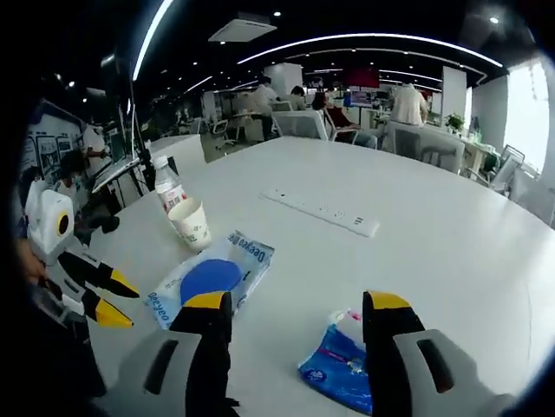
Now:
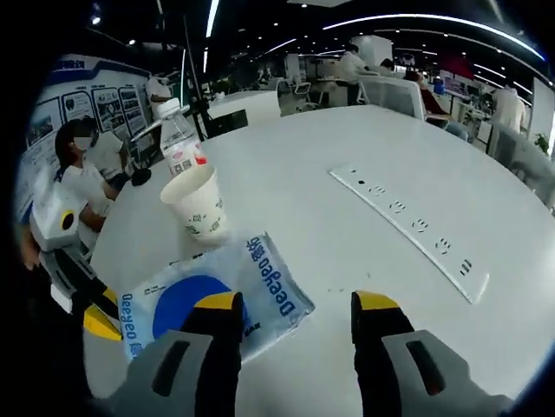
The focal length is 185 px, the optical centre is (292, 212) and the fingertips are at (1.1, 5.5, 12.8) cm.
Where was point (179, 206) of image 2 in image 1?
[183, 222]
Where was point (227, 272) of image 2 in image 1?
[222, 255]
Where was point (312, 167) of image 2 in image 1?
[249, 194]
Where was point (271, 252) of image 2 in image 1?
[243, 236]
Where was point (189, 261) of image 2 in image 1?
[194, 257]
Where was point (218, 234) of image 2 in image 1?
[206, 240]
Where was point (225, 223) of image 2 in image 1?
[209, 232]
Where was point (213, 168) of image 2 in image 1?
[197, 200]
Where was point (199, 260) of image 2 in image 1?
[200, 255]
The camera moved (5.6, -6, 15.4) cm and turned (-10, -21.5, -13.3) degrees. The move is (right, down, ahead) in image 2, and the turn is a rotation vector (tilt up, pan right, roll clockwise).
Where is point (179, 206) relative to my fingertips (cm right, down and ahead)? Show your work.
Same point in image 1: (183, 222)
Lens distortion: large, but it has little effect on this depth
Without the rotation = (183, 222) rotated by (10, 21.5, 13.3) degrees = (265, 175)
Shift in x = 265 - 179 = 86 px
Pixels from centre = 265 - 292 = -27 px
Depth = (focal length * move right - pixels from centre * move ahead) / shift = (185 * 5.6 - (-27) * 15.4) / 86 = (1036 - (-415.8)) / 86 = 1451.8 / 86 = 16.9 cm
Right of the camera: about -12.1 cm
Down from the camera: about -0.6 cm
From the fingertips = (right, down, depth) - fingertips = (-12.1, -0.6, 16.9) - (1.1, 5.5, 12.8) = (-13.2, -6.1, 4.1) cm
Would closing now pinch that exact spot? no
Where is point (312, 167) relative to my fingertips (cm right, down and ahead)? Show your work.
Same point in image 1: (249, 194)
Lens distortion: too large to triangulate
Depth by eye: about 33.8 cm
Right of the camera: about 3.7 cm
Down from the camera: about -8.5 cm
From the fingertips = (right, down, depth) - fingertips = (3.7, -8.5, 33.8) - (1.1, 5.5, 12.8) = (2.6, -14.0, 21.0) cm
Would closing now pinch that exact spot? no
